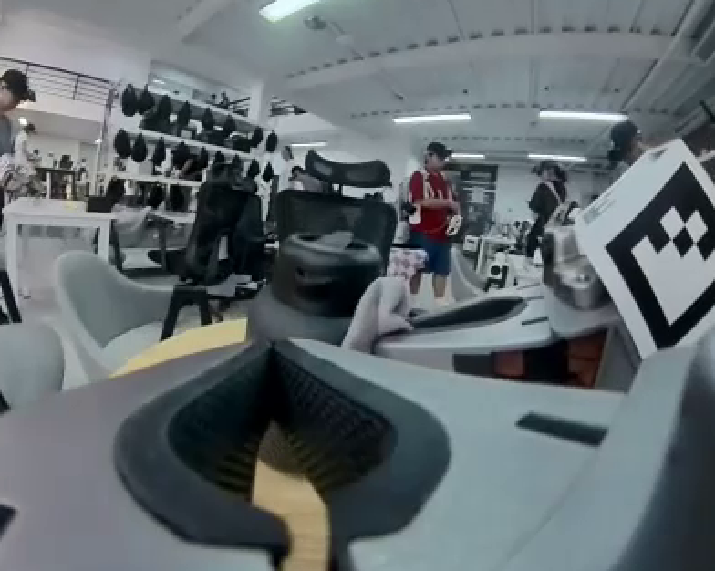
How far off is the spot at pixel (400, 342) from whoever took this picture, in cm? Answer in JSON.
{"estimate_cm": 17.6}
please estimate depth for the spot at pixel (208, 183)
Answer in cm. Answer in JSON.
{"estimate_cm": 139.4}
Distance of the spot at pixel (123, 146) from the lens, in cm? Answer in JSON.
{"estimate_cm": 151.7}
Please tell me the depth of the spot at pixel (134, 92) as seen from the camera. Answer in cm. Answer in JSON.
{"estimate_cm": 139.9}
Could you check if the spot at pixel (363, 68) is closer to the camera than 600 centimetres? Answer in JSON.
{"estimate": true}
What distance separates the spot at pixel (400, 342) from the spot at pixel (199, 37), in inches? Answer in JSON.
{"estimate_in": 151.1}
